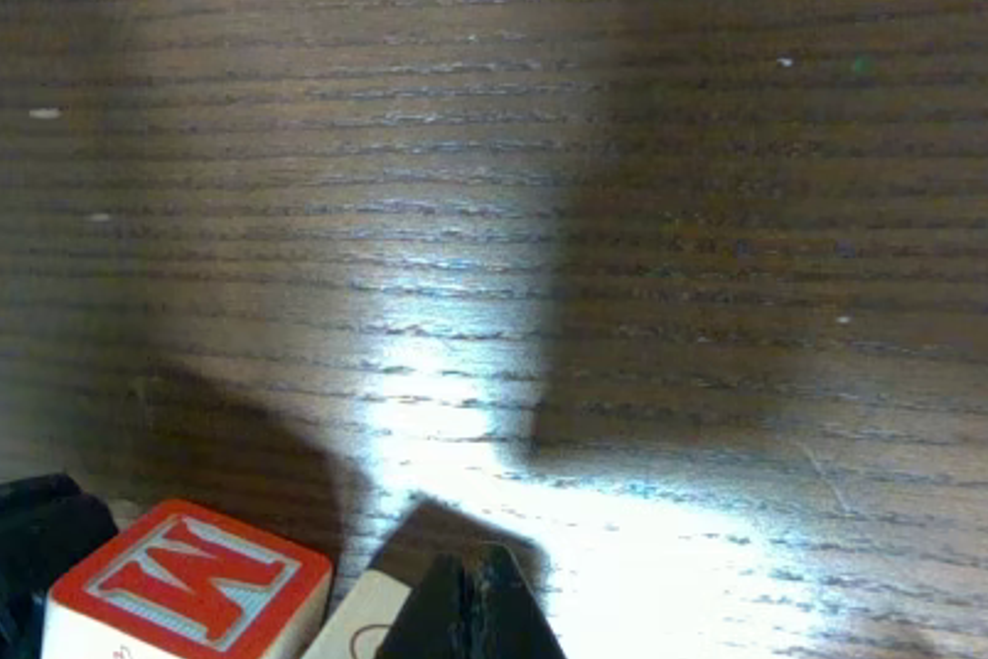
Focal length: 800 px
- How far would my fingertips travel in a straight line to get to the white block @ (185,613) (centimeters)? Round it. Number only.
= 4
